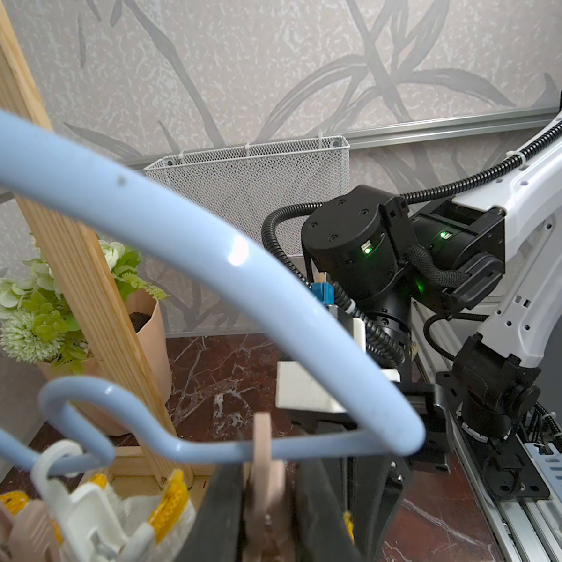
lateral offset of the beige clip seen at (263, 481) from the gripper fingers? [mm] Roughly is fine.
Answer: 2 millimetres left
